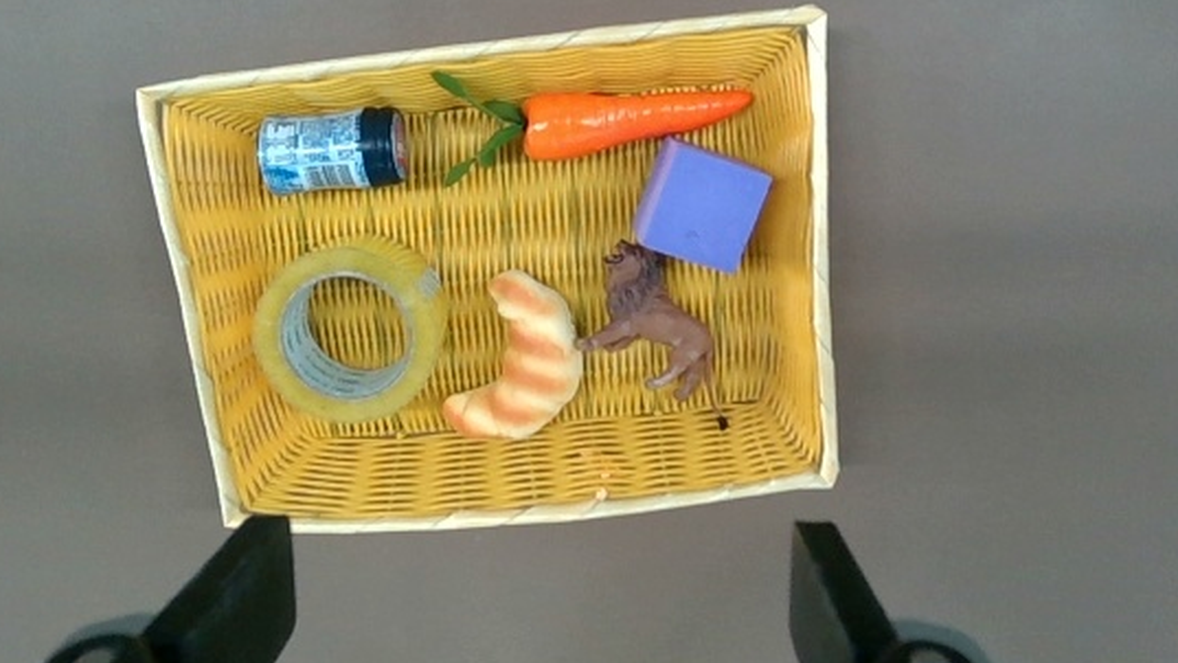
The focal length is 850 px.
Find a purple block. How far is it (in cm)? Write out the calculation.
Pixel: (700, 205)
Edges: (648, 186), (754, 228)
Size in pixels = √((754 - 648)² + (228 - 186)²) = 114 px
Real size ≈ 6.6 cm
Depth = focal length × real size / size in pixels = 850 × 6.6 / 114 = 49.2 cm
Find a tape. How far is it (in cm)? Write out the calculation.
Pixel: (334, 391)
Edges: (256, 357), (446, 310)
Size in pixels = √((446 - 256)² + (357 - 310)²) = 196 px
Real size ≈ 11.8 cm
Depth = focal length × real size / size in pixels = 850 × 11.8 / 196 = 51.2 cm
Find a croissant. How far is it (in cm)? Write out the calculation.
Pixel: (540, 380)
Edges: (495, 435), (551, 290)
Size in pixels = √((551 - 495)² + (435 - 290)²) = 155 px
Real size ≈ 10.2 cm
Depth = focal length × real size / size in pixels = 850 × 10.2 / 155 = 55.9 cm
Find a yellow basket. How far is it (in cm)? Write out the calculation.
Pixel: (628, 448)
Edges: (185, 321), (826, 246)
Size in pixels = √((826 - 185)² + (321 - 246)²) = 645 px
Real size ≈ 38.2 cm
Depth = focal length × real size / size in pixels = 850 × 38.2 / 645 = 50.3 cm
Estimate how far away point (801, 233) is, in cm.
50.3
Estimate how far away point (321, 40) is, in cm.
53.3
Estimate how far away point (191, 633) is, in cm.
11.3
